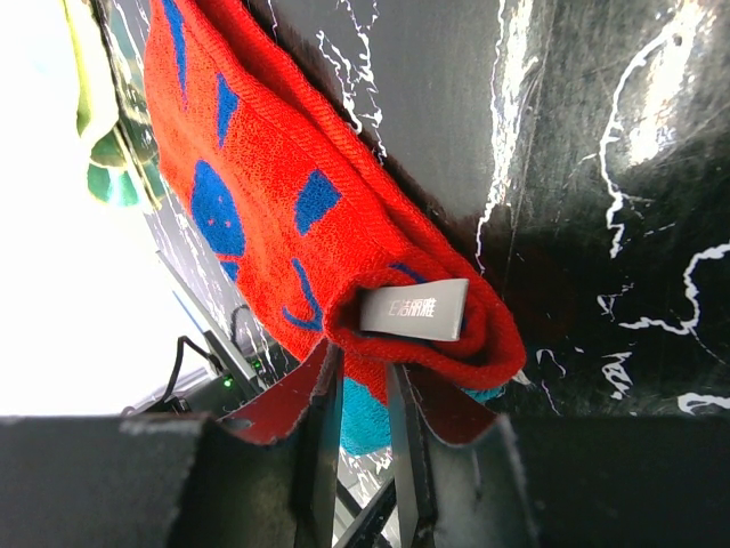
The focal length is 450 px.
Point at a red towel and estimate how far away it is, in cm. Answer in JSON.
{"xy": [302, 216], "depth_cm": 15.1}
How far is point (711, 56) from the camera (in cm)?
6.0
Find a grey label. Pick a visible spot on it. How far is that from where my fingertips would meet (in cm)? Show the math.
Where the fingertips would meet: pixel (364, 337), depth ≈ 14.9 cm
Grey label: pixel (424, 311), depth ≈ 11.0 cm
Forward = object depth - fingertip depth = 11.0 - 14.9 = -3.9 cm
Right of the fingertips ≈ 1.5 cm
Down from the fingertips ≈ -1.1 cm
Straight-line distance = sqrt(forward^2 + right^2 + down^2) = sqrt((-3.9)^2 + 1.5^2 + (-1.1)^2) = 4.3 cm
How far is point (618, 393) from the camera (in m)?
0.10
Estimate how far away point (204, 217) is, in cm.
24.6
